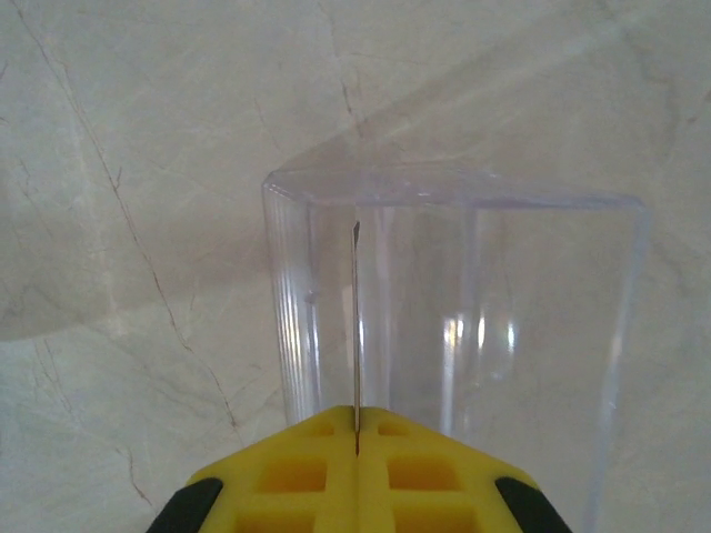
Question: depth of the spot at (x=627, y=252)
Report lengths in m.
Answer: 0.151 metres.

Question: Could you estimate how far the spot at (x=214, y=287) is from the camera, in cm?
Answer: About 15.2 centimetres.

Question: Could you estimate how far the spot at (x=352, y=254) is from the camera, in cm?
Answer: Approximately 14.8 centimetres.

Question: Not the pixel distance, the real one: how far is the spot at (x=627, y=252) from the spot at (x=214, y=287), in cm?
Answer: I get 14.4 centimetres.

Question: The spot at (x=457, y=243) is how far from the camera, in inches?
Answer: 5.8 inches from the camera.

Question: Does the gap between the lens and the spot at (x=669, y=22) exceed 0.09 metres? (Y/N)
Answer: Y

